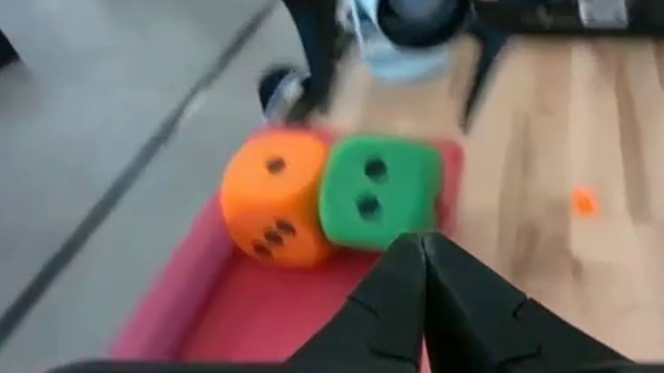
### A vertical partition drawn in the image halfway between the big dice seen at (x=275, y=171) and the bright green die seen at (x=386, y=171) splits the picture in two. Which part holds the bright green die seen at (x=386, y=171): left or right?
right

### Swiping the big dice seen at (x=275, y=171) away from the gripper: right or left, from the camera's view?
left

